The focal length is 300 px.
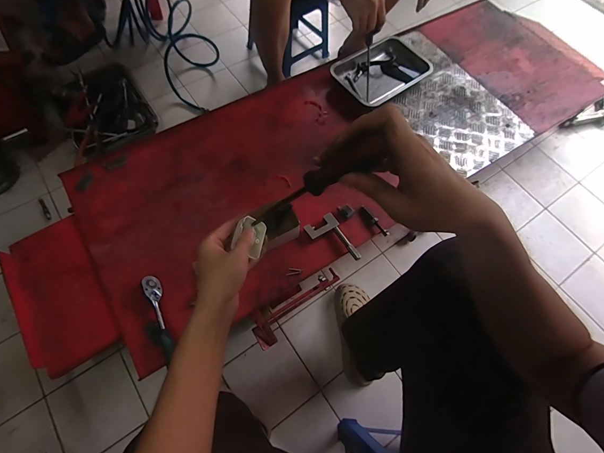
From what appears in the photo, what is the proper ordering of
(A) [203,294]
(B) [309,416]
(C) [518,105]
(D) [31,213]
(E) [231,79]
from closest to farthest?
(A) [203,294] < (B) [309,416] < (D) [31,213] < (C) [518,105] < (E) [231,79]

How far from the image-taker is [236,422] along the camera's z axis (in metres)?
0.447

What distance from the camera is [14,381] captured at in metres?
0.718

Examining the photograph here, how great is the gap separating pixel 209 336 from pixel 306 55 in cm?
127.5

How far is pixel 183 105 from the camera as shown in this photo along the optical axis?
3.715ft

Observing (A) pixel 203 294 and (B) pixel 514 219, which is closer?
(A) pixel 203 294

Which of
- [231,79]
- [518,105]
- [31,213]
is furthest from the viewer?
[231,79]

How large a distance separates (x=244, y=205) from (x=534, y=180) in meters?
1.043

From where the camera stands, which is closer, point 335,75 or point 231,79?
point 335,75

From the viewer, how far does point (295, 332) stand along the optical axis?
2.761 ft

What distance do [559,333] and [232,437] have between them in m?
0.436

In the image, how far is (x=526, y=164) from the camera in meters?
1.141

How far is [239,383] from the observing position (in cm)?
76.6

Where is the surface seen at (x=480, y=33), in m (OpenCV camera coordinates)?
(0.644, -0.700, 1.136)

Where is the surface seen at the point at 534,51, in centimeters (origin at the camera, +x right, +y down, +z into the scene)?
(82.7, -62.3, 111.9)

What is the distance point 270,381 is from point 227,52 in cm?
124.5

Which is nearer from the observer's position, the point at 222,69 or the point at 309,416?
the point at 309,416

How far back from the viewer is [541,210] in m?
1.059

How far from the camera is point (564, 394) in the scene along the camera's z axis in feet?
1.046

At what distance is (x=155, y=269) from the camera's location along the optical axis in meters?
0.702

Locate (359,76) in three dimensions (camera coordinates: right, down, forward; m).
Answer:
(0.187, -0.495, 1.013)

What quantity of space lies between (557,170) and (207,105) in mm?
1318

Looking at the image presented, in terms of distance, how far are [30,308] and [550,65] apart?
1.671 m
